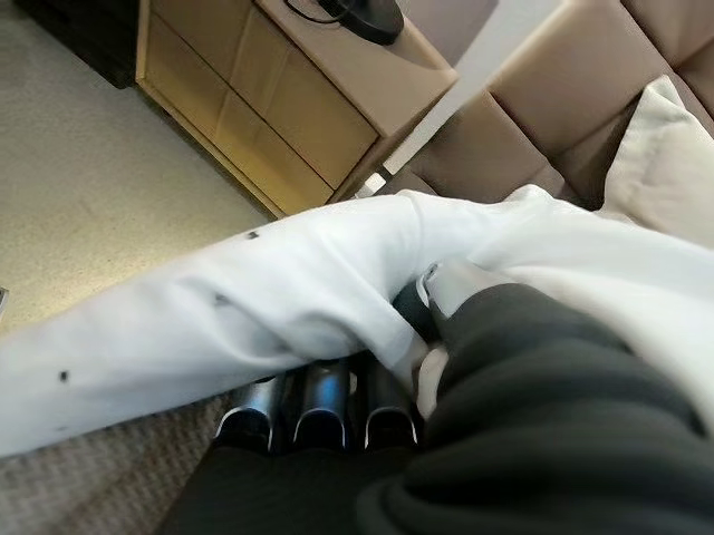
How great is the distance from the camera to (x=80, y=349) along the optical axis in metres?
0.066

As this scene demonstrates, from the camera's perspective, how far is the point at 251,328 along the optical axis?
7.4cm

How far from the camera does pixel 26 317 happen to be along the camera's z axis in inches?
16.87
